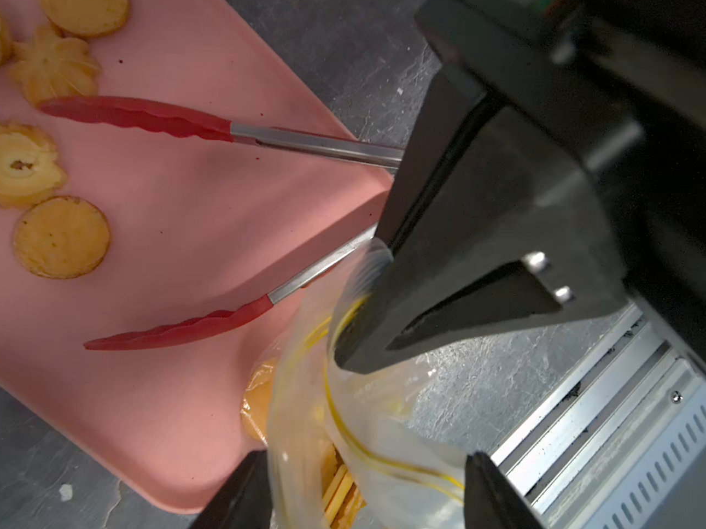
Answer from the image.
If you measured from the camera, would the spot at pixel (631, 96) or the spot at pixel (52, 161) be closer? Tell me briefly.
The spot at pixel (631, 96) is closer.
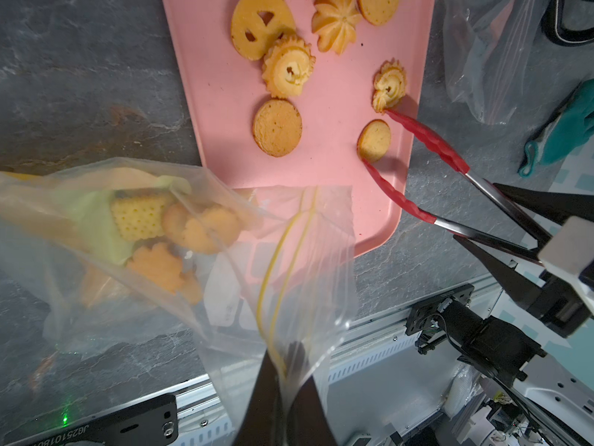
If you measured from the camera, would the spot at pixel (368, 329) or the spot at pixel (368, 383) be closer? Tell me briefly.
The spot at pixel (368, 329) is closer.
